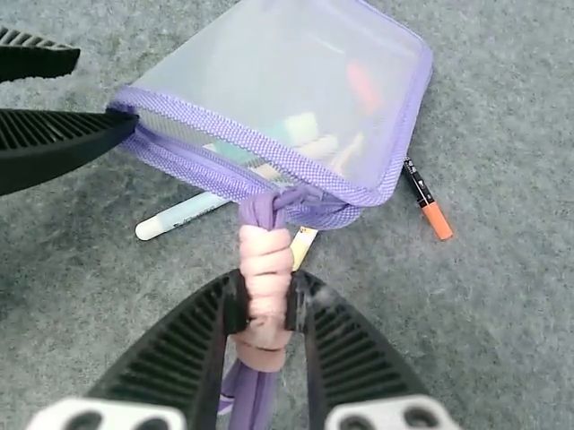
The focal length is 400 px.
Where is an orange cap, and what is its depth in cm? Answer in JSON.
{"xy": [435, 217], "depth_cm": 27.1}
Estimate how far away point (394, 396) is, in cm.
8.1
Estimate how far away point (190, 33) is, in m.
0.289
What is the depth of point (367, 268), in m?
0.261
